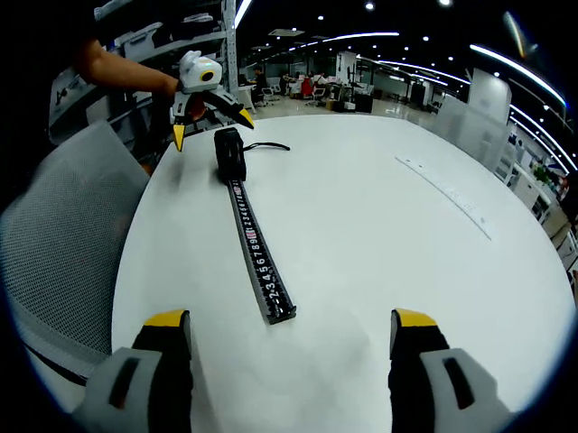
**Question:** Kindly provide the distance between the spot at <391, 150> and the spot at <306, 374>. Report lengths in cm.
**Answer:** approx 52.1 cm

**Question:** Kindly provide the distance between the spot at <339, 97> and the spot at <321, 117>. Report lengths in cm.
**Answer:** approx 435.2 cm

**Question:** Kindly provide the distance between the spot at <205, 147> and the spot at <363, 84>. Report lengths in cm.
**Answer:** approx 546.1 cm

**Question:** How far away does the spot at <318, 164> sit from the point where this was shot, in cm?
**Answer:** Depth: 35.7 cm.

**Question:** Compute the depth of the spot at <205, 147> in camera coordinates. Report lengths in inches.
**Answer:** About 17.8 in from the camera.

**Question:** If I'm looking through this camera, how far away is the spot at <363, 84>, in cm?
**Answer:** Roughly 393.8 cm from the viewpoint.

